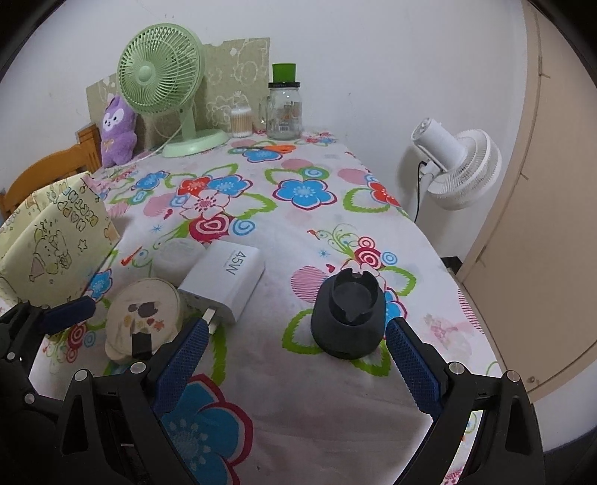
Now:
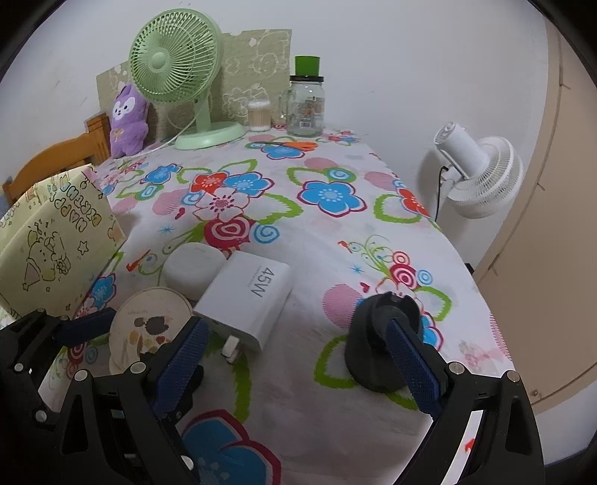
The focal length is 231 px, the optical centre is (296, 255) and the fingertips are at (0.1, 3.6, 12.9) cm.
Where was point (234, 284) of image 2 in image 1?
[211, 265]
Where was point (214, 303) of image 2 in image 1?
[193, 281]
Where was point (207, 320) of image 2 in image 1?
[189, 297]
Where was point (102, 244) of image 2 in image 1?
[99, 242]
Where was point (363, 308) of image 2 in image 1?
[328, 285]
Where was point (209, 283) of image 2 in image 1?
[191, 268]
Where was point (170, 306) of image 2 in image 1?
[159, 293]
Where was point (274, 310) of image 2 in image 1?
[246, 286]
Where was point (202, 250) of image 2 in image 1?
[186, 243]
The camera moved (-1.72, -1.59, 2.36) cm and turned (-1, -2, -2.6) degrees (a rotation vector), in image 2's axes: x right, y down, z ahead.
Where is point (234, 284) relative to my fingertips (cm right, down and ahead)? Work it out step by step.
Match in image 1: (211, 265)
Lens distortion: small
With the camera's turn undone = (211, 265) rotated by (1, 2, 2.6) degrees = (220, 257)
Parallax in y = 257 - 284 = -27 px
Pixels from centre = 257 - 255 = 2 px
Depth = (focal length * move down - pixels from centre * move ahead) / parallax = (231 * (-1.59) - 2 * 2.36) / (-27) = (-367.29 - 4.72) / (-27) = -372.01 / (-27) = 13.8 cm
Right of the camera = (x - centre x) * depth / focal length = (234 - 296) * 13.8 / 231 = -3.7 cm
Down from the camera = (y - centre y) * depth / focal length = (284 - 255) * 13.8 / 231 = 1.7 cm
From the fingertips = (right, down, depth) - fingertips = (-3.7, 1.7, 13.8) - (0.1, 3.6, 12.9) = (-3.8, -1.9, 0.9) cm
Between the fingers? maybe
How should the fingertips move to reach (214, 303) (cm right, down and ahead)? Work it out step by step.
Match in image 1: (193, 281)
Lens distortion: small
With the camera's turn undone = (193, 281) rotated by (1, 2, 2.6) degrees = (202, 272)
Parallax in y = 272 - 303 = -31 px
Pixels from centre = 272 - 255 = 17 px
Depth = (focal length * move down - pixels from centre * move ahead) / parallax = (231 * (-1.59) - 17 * 2.36) / (-31) = (-367.29 - 40.12) / (-31) = -407.41 / (-31) = 13.1 cm
Right of the camera: about -5.0 cm
Down from the camera: about 2.9 cm
From the fingertips = (right, down, depth) - fingertips = (-5.0, 2.9, 13.1) - (0.1, 3.6, 12.9) = (-5.1, -0.7, 0.2) cm
Between the fingers? no
